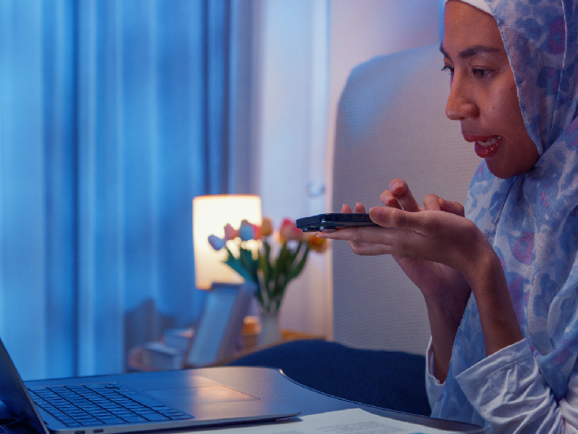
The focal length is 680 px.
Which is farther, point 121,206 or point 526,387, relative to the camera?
point 121,206

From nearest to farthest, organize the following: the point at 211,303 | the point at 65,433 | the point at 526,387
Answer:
the point at 65,433 < the point at 526,387 < the point at 211,303

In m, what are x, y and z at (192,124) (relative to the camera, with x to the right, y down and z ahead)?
(-0.37, -0.36, 2.63)

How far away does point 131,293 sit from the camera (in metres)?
2.53

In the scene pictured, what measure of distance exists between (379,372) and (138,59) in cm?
178

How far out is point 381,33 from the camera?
2376 mm

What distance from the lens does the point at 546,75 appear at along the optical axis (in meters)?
0.86

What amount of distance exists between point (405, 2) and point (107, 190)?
122 cm

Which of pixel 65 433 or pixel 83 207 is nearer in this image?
pixel 65 433

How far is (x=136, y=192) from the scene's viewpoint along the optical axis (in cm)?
252

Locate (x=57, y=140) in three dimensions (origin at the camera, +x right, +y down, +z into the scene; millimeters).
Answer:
(-801, -267, 2381)

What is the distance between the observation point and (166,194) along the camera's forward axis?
2594 millimetres

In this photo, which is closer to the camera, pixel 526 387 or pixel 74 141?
pixel 526 387

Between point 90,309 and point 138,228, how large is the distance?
1.11 ft

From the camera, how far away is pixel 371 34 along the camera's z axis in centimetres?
245

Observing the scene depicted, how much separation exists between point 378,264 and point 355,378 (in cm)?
42

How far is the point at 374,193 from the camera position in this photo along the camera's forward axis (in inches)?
59.7

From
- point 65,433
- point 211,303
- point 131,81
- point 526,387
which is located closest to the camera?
point 65,433

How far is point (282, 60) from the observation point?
2805mm

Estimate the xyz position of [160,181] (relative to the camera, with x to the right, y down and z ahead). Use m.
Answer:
(-0.48, -0.13, 2.58)

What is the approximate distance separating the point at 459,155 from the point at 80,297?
157cm

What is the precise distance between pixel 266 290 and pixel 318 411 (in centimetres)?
165

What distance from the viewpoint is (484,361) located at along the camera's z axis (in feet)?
2.60
